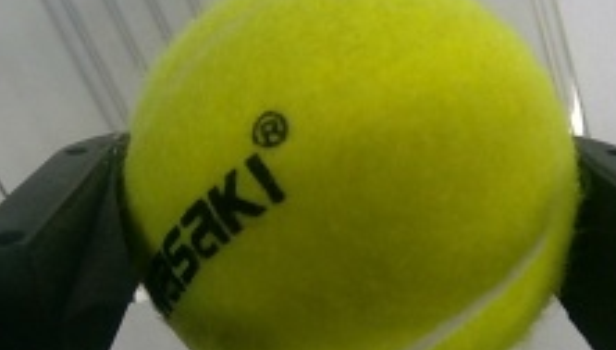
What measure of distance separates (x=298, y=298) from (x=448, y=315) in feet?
0.07

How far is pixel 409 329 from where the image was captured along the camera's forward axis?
0.08 m

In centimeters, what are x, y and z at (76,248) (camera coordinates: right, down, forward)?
(-3.3, 1.0, 8.4)

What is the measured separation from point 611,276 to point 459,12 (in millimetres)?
46

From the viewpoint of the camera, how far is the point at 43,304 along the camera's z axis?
72 millimetres

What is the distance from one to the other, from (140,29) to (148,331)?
0.300 ft

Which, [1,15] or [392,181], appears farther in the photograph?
[1,15]

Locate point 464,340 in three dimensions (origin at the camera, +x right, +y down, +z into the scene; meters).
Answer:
(0.021, 0.023, 0.081)

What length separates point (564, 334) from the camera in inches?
7.99

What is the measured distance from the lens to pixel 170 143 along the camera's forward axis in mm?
87

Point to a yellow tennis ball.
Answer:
(351, 190)

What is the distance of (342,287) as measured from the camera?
0.08 meters

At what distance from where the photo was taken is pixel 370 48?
0.257 feet

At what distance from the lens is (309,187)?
76mm

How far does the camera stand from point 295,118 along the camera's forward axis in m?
0.08

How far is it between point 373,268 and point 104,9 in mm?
118

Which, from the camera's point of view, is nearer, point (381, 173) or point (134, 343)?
point (381, 173)
